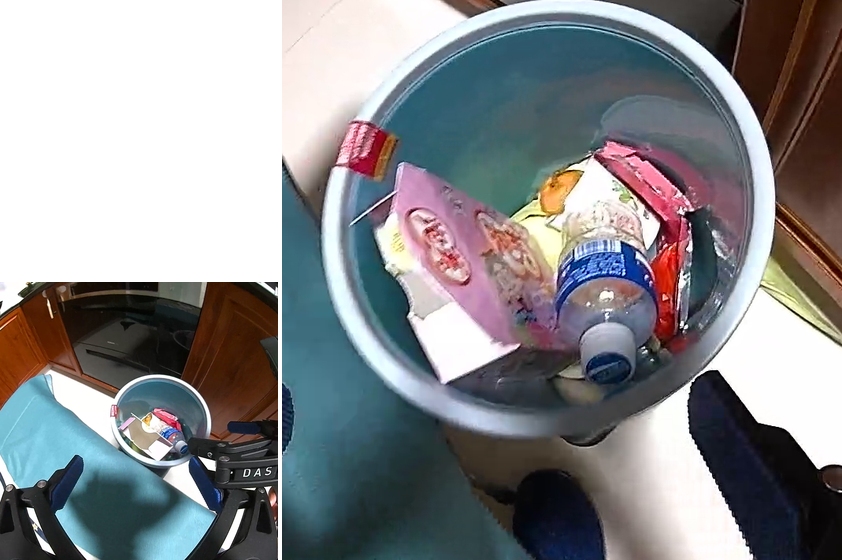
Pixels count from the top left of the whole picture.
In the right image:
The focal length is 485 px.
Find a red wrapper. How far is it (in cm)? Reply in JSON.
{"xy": [364, 148], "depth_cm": 27.4}
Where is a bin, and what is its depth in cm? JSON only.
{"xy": [750, 116], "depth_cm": 20.0}
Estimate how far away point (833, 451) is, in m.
0.478
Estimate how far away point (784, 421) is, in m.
0.515
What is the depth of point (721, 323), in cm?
18.5
